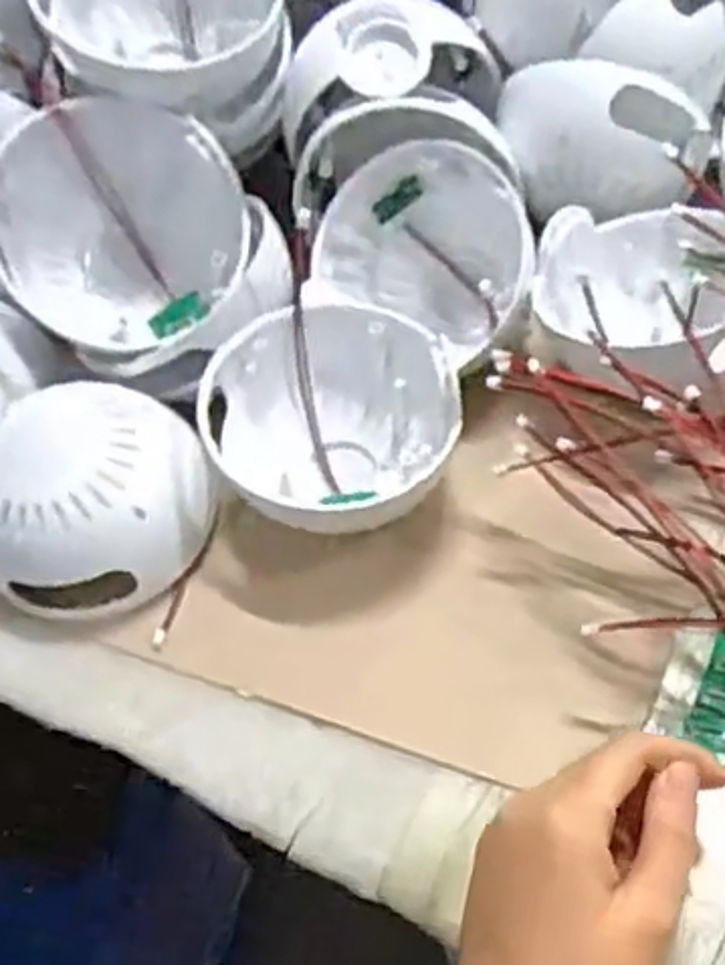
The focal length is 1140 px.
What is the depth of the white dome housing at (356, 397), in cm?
53.4
